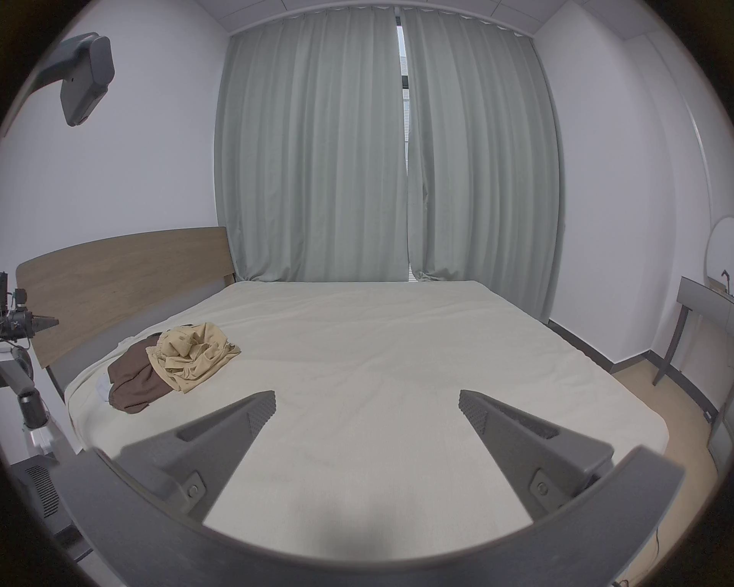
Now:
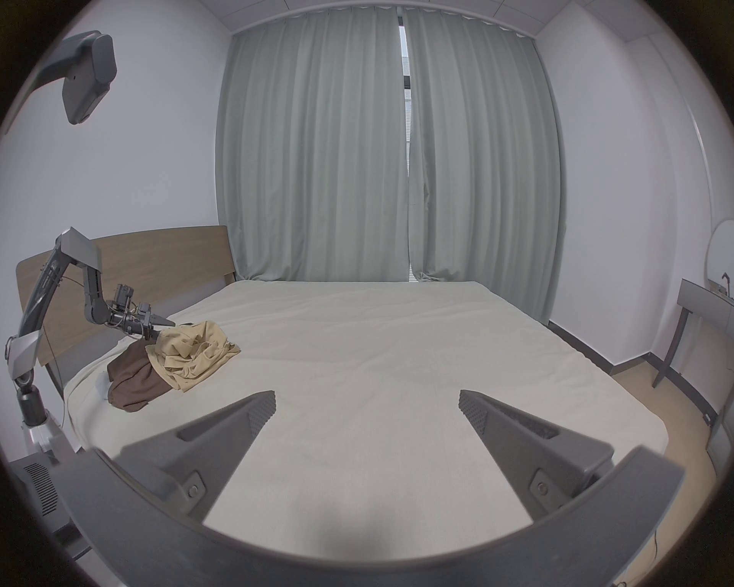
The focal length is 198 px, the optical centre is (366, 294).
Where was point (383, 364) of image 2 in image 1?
[383, 364]
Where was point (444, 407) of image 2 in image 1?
[445, 407]
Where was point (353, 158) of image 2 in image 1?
[351, 158]
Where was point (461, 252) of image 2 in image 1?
[461, 252]
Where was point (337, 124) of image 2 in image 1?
[336, 124]
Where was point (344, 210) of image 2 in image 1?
[343, 211]
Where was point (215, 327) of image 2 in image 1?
[215, 328]
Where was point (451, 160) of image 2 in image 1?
[450, 159]
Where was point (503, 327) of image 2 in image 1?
[503, 326]
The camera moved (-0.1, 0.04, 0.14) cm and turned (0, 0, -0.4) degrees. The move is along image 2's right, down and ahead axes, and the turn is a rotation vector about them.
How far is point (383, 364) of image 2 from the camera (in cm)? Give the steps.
In image 1: (383, 364)
Lens distortion: small
Without the rotation = (383, 364) rotated by (0, 0, 0.4) degrees = (383, 364)
Disparity in x = 383 - 383 = 0 px, too small to triangulate
Depth ≈ 54.7 cm
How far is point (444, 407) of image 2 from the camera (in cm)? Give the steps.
In image 1: (445, 407)
Lens distortion: too large to triangulate
Depth ≈ 38.5 cm
